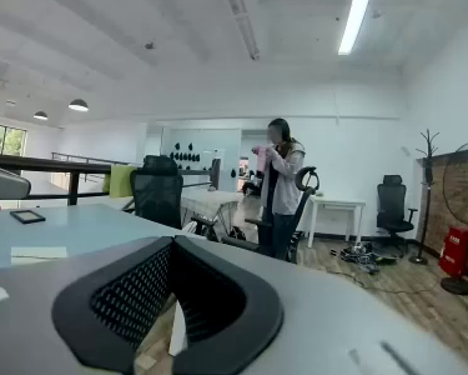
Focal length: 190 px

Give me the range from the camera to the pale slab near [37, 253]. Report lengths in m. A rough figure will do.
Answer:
0.4m.
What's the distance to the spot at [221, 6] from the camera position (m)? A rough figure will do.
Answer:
2.1m.
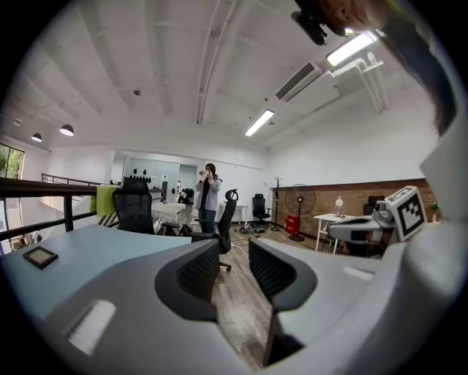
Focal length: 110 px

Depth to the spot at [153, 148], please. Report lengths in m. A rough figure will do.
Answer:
2.7m.
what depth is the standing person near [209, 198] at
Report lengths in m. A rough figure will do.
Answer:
1.8m.
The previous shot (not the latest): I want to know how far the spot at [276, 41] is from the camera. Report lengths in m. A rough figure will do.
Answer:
2.9m.
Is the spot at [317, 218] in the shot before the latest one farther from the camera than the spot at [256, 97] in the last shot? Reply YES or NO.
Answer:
YES.
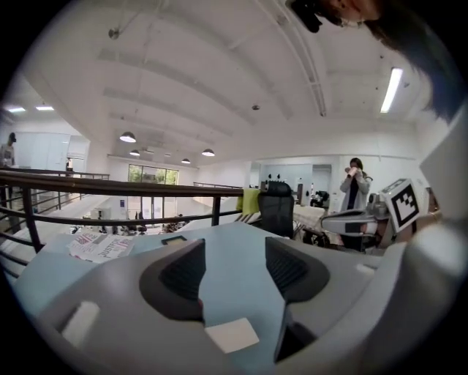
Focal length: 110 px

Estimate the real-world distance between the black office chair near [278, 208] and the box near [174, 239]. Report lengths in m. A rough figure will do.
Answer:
1.1m.
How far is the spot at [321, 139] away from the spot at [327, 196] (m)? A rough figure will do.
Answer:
2.9m.
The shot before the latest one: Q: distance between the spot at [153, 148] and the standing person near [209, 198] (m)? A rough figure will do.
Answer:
2.6m.
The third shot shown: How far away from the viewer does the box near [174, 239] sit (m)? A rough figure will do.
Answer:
0.5m.
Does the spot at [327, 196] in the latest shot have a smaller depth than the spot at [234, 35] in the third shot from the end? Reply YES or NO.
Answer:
NO.
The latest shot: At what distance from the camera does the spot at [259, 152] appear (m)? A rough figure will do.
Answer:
3.9m.
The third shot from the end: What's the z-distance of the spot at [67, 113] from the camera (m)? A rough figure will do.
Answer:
4.4m.
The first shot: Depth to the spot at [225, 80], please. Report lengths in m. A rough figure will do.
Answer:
3.5m.
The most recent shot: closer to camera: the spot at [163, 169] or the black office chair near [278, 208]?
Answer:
The black office chair near [278, 208].
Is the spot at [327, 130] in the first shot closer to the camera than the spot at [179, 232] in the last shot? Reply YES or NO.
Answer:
NO.
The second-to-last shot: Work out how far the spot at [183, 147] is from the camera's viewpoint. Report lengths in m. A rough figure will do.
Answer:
3.1m.
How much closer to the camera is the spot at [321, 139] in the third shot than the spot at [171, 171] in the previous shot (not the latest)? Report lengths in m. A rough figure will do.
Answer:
2.0m.
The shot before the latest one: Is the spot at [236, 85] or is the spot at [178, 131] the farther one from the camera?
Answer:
The spot at [178, 131].
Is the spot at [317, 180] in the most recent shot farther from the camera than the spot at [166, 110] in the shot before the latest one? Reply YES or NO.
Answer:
YES.
